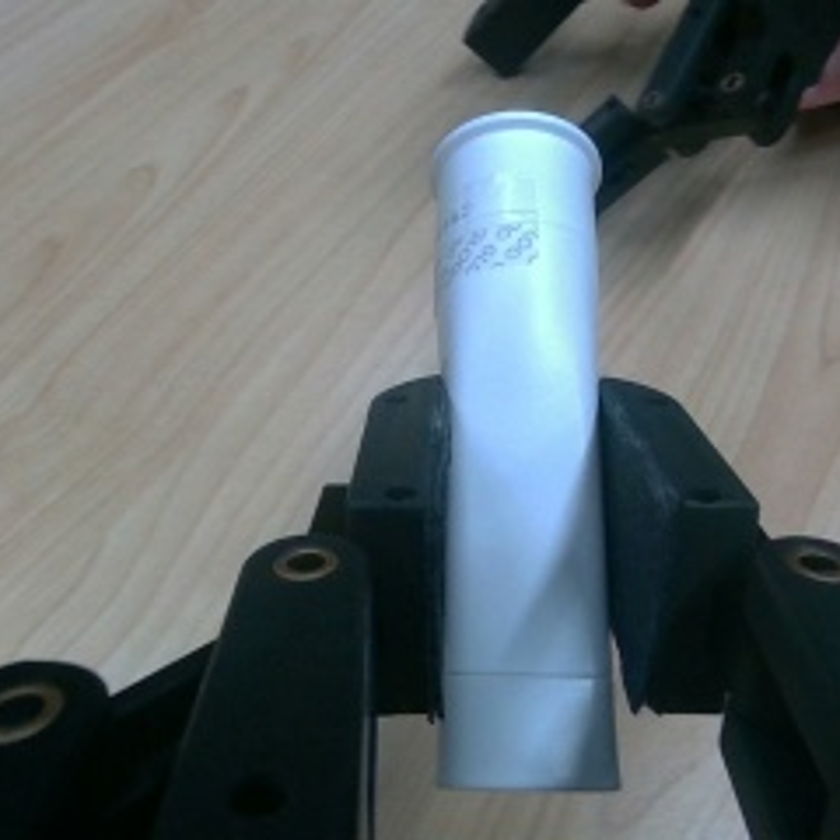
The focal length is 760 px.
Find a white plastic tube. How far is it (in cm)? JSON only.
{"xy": [516, 348], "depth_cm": 10.0}
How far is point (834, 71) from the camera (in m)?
0.197
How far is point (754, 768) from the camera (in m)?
0.072
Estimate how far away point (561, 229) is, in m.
0.111
